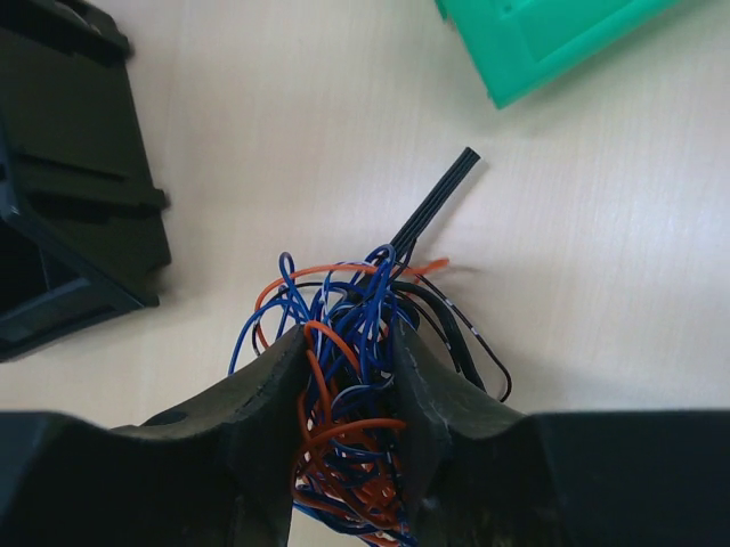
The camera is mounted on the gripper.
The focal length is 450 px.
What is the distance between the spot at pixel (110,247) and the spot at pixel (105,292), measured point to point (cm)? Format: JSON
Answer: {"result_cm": 2}
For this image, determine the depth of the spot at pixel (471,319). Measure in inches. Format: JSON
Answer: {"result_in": 7}
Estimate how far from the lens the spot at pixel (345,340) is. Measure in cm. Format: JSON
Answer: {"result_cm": 14}
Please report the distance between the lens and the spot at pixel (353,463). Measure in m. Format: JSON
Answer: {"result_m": 0.13}
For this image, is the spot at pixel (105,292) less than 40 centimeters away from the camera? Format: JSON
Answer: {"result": true}
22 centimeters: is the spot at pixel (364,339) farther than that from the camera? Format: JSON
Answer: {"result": false}
